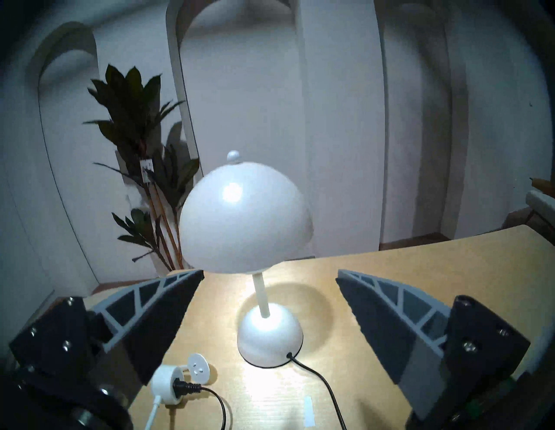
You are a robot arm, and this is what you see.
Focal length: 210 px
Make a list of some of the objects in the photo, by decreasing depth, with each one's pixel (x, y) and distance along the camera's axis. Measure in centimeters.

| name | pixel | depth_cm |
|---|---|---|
| green potted plant | [134, 113] | 101.0 |
| white table lamp | [247, 217] | 21.0 |

